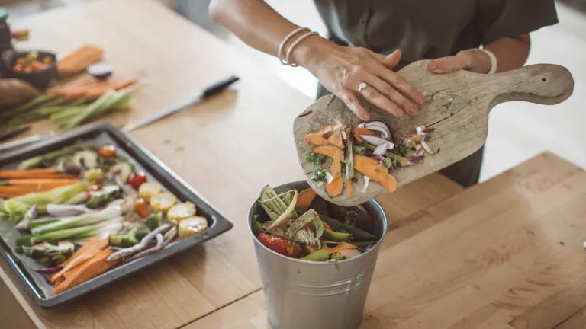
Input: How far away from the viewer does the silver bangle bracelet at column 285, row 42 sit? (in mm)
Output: 1558
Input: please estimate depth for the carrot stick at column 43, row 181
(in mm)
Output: 1689
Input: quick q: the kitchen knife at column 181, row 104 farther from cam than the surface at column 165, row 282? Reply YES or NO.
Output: YES
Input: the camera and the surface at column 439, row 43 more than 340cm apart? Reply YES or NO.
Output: NO
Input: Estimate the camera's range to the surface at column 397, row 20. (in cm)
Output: 168.4
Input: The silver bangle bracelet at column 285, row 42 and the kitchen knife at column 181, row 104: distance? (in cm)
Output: 41.4
